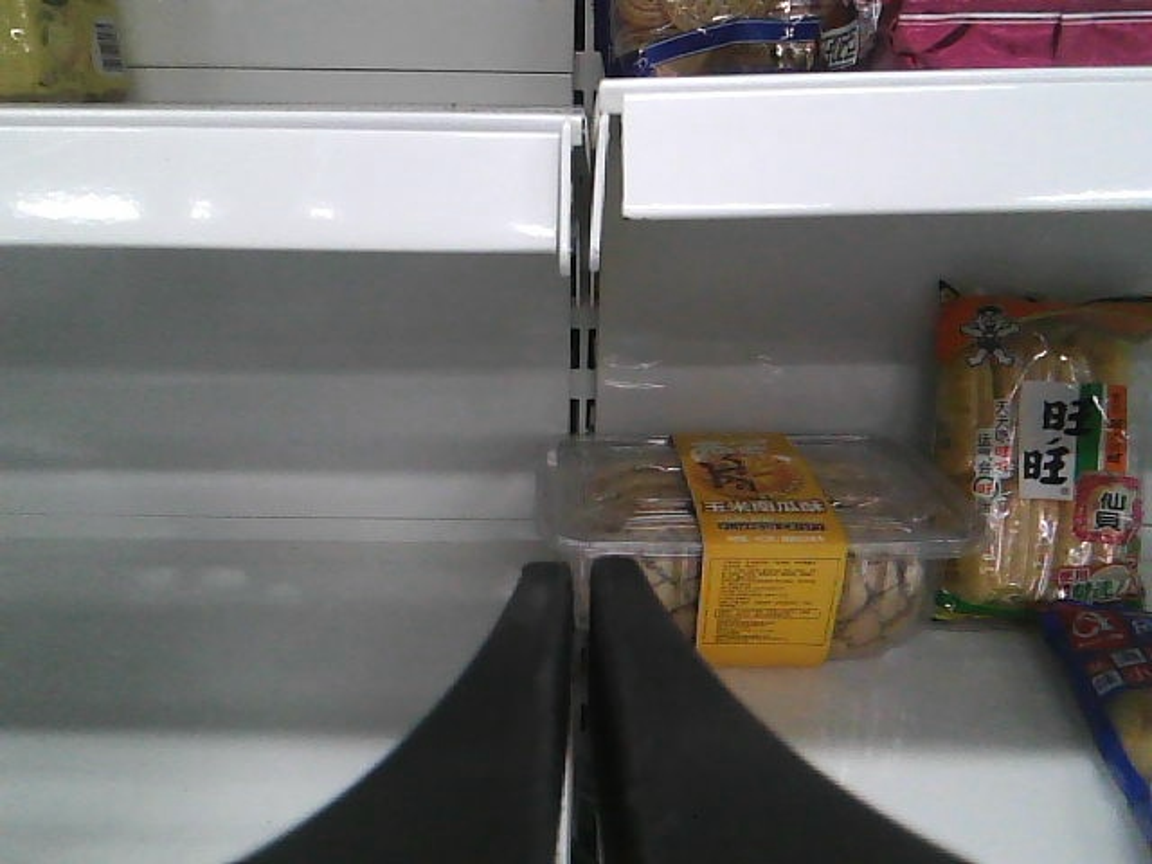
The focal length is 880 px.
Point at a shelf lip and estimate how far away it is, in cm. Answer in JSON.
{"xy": [290, 171], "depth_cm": 21.0}
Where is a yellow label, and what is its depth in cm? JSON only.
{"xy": [765, 542], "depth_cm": 45.4}
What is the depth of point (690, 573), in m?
0.463
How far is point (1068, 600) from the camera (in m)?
0.527
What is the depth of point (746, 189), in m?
0.199
